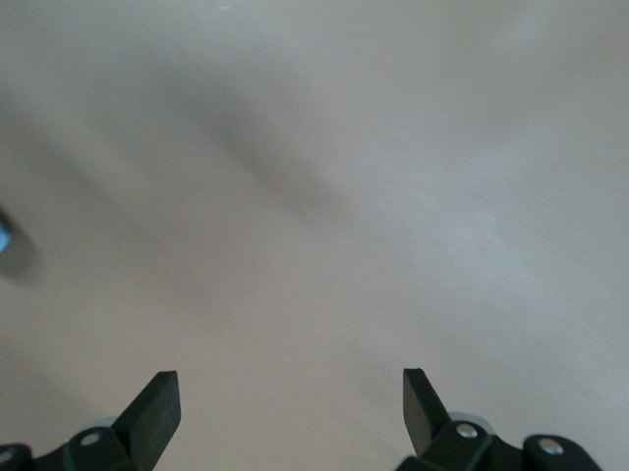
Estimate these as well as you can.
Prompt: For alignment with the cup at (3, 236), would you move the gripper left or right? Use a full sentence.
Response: The side of the gripper that the cup at (3, 236) is on is the left.

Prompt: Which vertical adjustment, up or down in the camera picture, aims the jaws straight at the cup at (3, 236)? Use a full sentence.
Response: Per the wrist feed, pointing the jaws at the cup at (3, 236) needs a move up.

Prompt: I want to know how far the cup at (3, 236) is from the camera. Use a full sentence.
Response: In camera coordinates, the cup at (3, 236) has a depth of 37.2 centimetres.

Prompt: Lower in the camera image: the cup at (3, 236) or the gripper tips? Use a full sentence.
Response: In the camera image, the gripper tips appear lower than the cup at (3, 236).

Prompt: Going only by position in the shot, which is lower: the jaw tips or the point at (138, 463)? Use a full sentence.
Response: The point at (138, 463) is lower in the shot.

